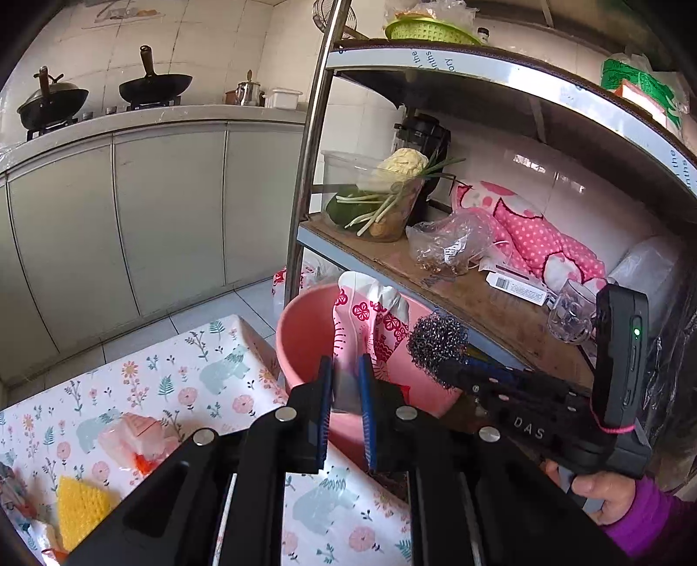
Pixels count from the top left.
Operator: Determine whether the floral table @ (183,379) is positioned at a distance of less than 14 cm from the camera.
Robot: No.
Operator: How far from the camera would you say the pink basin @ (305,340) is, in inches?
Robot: About 13.5 in.
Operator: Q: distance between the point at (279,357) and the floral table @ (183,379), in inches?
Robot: About 4.5 in.
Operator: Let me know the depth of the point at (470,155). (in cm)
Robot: About 61.9 cm.
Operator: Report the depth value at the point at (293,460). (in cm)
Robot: About 6.5 cm.
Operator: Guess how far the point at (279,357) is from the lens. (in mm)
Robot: About 248 mm.
